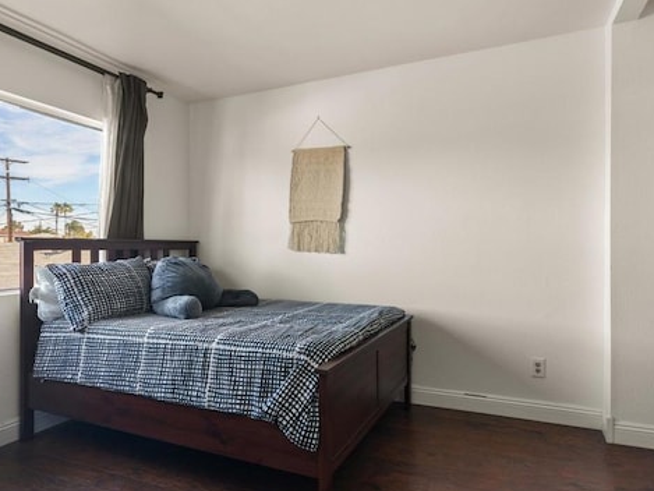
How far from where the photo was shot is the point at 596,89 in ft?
8.17

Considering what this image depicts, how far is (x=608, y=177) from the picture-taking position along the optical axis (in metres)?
2.32

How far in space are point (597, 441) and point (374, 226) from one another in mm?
1852

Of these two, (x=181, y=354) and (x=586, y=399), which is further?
(x=586, y=399)

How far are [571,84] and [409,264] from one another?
1.50m

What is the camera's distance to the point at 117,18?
2.40 metres

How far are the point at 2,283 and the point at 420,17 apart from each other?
2876 millimetres

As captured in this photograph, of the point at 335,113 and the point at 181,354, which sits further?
the point at 335,113

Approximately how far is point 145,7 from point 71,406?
218 cm

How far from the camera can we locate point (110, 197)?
2.94 metres

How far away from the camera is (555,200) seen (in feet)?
8.41

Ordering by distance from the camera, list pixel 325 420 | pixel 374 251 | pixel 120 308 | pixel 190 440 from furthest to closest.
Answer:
pixel 374 251 → pixel 120 308 → pixel 190 440 → pixel 325 420

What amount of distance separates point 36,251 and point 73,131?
0.90m

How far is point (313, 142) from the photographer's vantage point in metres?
3.26

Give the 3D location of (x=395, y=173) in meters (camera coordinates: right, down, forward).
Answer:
(0.49, -0.51, 2.98)

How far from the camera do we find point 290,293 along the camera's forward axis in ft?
10.9

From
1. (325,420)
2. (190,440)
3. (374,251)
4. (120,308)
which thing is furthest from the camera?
(374,251)

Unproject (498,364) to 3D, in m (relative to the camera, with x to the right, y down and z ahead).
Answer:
(1.12, 0.78, 2.67)

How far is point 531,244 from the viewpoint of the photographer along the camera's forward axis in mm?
2611

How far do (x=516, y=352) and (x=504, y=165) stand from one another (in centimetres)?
121

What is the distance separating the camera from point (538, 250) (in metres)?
2.60

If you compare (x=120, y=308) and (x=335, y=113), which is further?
(x=335, y=113)

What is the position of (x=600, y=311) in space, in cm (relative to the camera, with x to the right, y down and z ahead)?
(164, 40, 246)
